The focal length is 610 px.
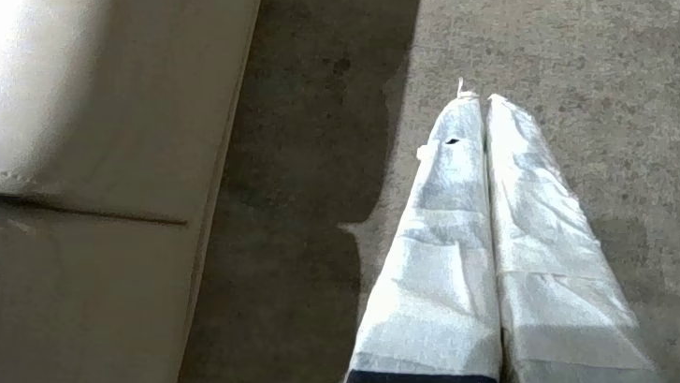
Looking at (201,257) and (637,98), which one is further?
(637,98)

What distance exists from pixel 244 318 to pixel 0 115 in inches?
16.95

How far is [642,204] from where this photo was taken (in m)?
0.614

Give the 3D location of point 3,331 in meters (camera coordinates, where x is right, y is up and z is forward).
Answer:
(-0.122, -0.050, 0.246)

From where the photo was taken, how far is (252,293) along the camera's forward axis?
0.637m

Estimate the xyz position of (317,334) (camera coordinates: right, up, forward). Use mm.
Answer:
(-20, -142, 628)

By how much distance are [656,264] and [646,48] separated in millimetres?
237

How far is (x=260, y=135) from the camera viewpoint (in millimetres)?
651

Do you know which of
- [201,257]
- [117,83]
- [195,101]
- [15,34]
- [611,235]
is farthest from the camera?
[611,235]

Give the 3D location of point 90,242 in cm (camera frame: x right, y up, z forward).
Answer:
(-11.8, -2.3, 31.2)

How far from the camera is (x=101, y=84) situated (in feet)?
0.851

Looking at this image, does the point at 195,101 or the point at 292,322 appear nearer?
the point at 195,101

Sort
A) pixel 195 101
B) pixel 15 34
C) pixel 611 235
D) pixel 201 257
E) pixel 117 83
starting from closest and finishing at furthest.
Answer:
pixel 15 34 < pixel 117 83 < pixel 195 101 < pixel 201 257 < pixel 611 235

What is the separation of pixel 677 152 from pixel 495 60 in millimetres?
221

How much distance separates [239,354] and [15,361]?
389 millimetres

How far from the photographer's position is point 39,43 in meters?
0.238

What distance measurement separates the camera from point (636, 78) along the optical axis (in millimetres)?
625

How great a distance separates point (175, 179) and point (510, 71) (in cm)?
39.3

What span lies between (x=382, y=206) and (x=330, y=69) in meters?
0.156

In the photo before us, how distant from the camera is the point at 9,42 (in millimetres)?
235

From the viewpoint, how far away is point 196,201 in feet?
1.514

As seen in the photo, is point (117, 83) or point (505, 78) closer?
point (117, 83)

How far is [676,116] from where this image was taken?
24.30 inches
